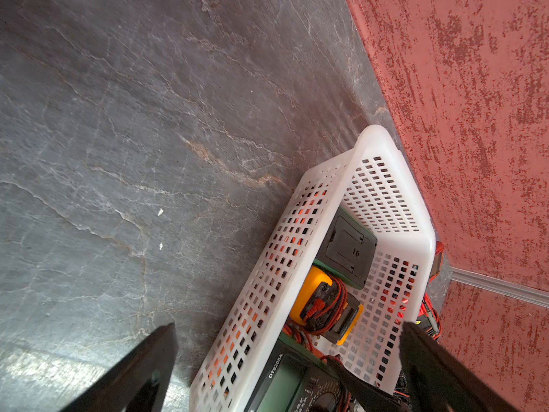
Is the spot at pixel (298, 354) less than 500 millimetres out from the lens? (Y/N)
Y

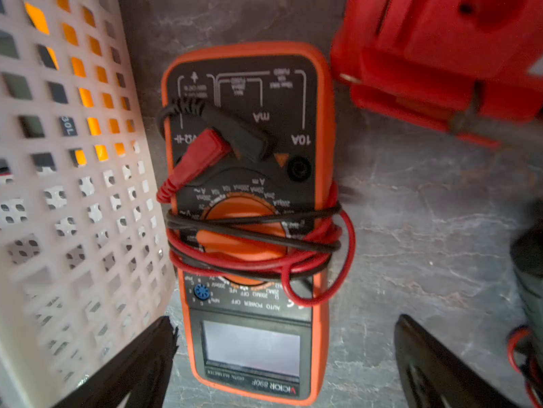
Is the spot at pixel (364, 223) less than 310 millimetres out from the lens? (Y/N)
Y

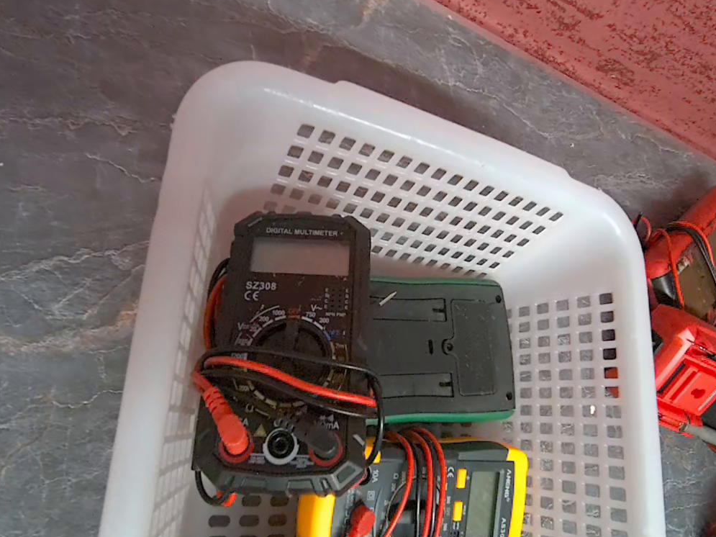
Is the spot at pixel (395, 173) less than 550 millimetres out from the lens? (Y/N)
Y

